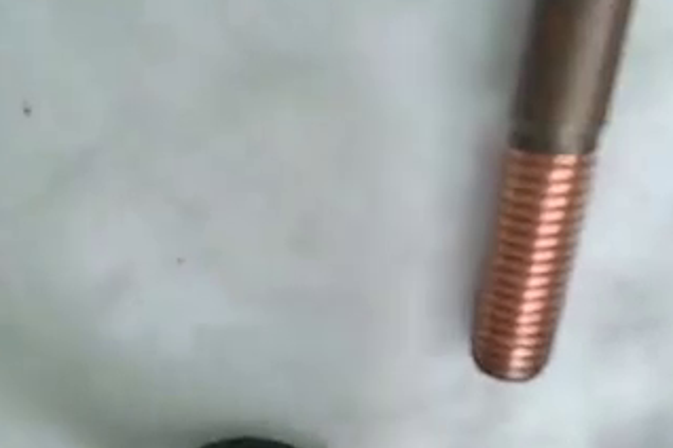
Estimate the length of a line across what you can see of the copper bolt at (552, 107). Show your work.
Physical size: about 1.0 cm
Endpoints: (515, 99), (603, 119)
Apparent size = sqrt((603 - 515)^2 + (119 - 99)^2) = 90 px
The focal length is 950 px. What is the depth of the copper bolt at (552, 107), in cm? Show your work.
Distance from the camera = focal length * physical size / apparent size = 950 * 1.0 / 90 = 10.6 cm
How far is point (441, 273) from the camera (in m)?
0.126
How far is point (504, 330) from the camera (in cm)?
12.1
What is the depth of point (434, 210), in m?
0.122
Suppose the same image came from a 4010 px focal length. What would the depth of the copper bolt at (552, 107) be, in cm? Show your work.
Distance from the camera = focal length * physical size / apparent size = 4010 * 1.0 / 90 = 44.6 cm
